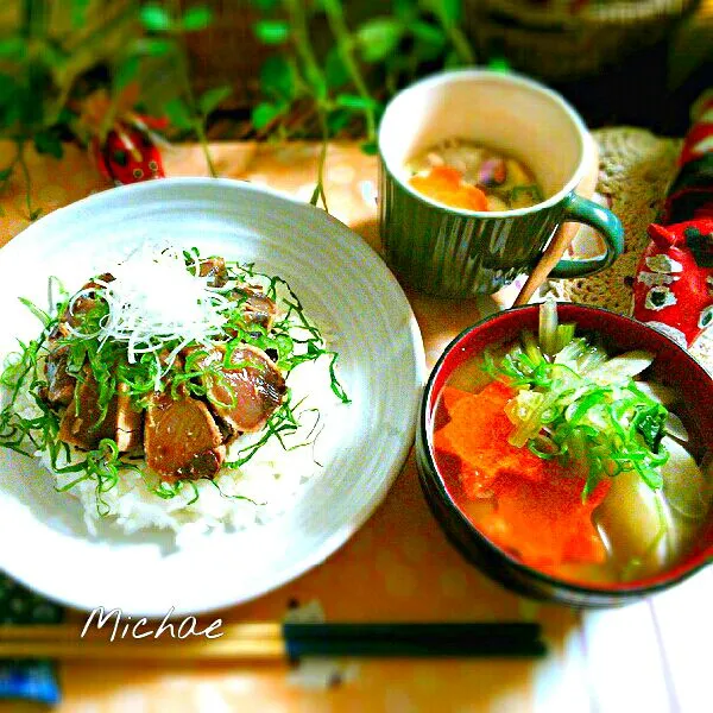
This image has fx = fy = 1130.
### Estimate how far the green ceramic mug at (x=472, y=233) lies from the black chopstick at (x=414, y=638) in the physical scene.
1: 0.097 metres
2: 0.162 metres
2

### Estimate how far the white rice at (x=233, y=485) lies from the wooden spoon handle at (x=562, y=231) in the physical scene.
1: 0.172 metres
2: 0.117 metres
1

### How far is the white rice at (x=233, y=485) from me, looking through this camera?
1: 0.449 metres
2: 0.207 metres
1

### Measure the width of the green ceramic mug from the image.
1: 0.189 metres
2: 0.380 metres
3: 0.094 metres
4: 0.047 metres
3

